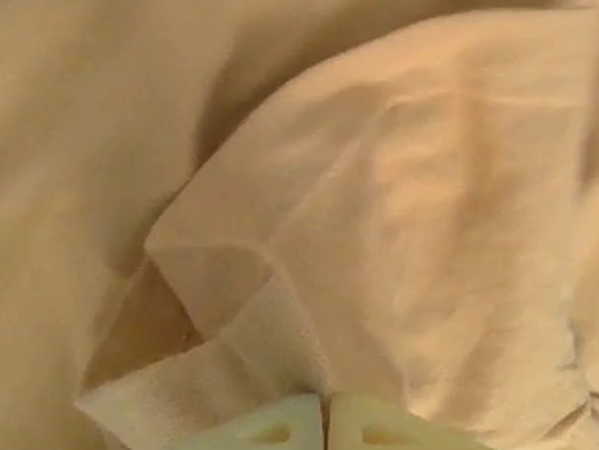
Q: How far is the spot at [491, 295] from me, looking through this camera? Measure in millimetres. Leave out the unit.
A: 186
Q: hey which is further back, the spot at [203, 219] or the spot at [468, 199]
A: spot at [468, 199]
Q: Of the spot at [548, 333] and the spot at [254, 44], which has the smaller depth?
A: spot at [254, 44]
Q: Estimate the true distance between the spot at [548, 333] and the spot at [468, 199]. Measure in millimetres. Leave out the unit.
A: 40
